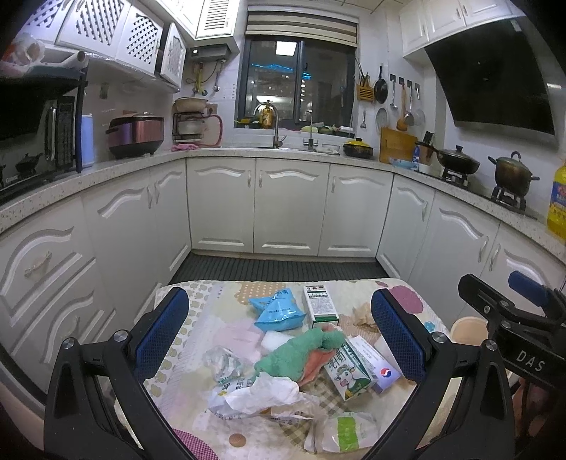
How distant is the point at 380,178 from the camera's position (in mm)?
1321

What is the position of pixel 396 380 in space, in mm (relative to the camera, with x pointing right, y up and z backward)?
(184, -237, -250)

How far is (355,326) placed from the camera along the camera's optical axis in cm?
37.0

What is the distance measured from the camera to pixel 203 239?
1485 millimetres

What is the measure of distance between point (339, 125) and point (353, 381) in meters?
2.032

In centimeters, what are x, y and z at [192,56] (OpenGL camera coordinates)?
(-72.7, 145.6, -126.5)

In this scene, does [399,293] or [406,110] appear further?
[406,110]

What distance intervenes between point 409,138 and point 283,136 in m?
1.026

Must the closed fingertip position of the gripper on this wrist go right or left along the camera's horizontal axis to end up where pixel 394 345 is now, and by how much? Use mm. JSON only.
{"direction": "right", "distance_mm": 51}

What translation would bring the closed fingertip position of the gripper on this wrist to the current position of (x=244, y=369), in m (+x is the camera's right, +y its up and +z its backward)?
(-0.054, -0.174, -0.148)

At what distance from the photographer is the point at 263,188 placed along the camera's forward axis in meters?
1.340

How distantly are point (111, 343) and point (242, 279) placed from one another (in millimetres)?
1309

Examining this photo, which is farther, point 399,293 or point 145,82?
point 145,82

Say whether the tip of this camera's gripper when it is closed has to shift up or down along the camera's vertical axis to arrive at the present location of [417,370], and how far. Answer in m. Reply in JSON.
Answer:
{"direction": "down", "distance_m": 0.017}

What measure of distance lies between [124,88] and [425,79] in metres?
2.292

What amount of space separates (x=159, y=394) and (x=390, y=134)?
184.2cm

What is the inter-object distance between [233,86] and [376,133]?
1.285 m

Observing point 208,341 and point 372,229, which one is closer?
point 208,341

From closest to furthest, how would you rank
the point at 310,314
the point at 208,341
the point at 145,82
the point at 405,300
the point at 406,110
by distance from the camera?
the point at 208,341
the point at 310,314
the point at 405,300
the point at 145,82
the point at 406,110

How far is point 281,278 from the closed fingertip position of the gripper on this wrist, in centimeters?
125.9

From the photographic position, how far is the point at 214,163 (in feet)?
4.156

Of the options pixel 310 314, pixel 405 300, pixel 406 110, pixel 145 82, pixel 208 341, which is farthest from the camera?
pixel 406 110

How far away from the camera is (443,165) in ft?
3.299

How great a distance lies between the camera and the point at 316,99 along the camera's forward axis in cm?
173.4

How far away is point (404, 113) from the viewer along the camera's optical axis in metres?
1.357

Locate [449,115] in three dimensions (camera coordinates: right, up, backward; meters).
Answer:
(1.364, 0.940, -1.172)

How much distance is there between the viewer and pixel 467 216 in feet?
2.177
